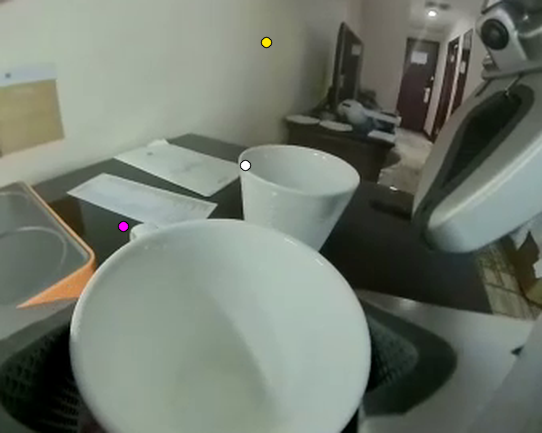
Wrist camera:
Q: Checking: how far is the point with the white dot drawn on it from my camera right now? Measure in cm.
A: 16.8 cm.
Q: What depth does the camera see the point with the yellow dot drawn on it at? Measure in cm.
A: 70.5 cm.
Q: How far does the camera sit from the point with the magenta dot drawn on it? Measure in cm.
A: 22.1 cm.
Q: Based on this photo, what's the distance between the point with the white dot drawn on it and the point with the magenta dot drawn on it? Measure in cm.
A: 15.2 cm.
